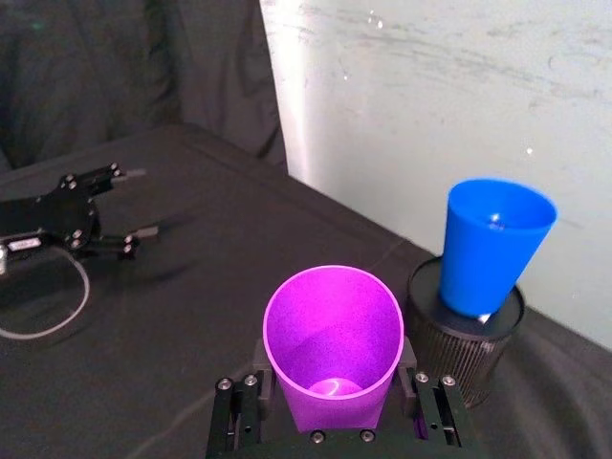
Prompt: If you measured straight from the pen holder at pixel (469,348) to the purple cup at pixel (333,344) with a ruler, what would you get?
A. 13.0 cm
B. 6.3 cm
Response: A

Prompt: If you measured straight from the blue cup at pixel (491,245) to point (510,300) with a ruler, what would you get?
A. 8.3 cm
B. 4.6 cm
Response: A

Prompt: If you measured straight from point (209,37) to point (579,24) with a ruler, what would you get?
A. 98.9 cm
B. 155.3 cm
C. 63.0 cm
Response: C

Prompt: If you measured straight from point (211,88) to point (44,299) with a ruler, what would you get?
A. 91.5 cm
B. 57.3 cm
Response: B

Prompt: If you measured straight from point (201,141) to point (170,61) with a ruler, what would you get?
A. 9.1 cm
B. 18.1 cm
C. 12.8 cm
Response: B

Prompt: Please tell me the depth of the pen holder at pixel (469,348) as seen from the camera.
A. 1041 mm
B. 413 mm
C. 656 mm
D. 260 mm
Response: D

